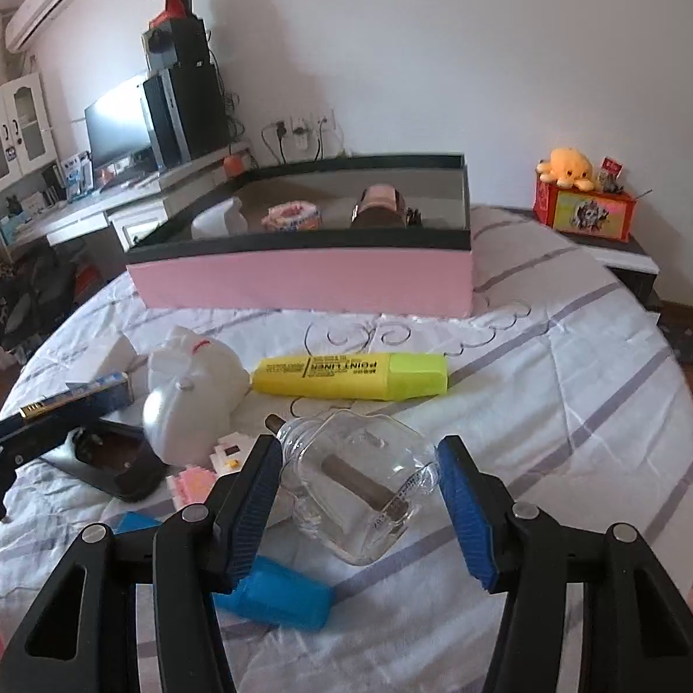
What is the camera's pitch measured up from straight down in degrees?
50
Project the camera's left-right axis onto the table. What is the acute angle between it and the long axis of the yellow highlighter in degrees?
9
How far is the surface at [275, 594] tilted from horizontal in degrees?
7
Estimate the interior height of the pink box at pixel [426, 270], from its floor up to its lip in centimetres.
4.2
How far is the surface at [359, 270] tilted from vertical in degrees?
2
